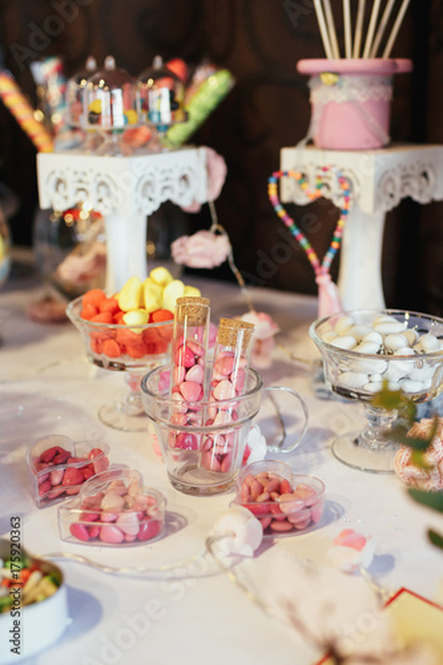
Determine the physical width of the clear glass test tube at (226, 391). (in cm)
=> about 2.9 cm
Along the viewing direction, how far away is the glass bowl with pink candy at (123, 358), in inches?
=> about 43.1 in
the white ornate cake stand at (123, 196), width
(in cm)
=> about 17.5 cm
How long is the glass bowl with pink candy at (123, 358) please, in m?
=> about 0.130 m
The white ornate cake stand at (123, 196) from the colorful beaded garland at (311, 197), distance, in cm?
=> about 19.8 cm
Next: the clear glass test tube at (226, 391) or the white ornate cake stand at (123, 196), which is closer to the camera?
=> the clear glass test tube
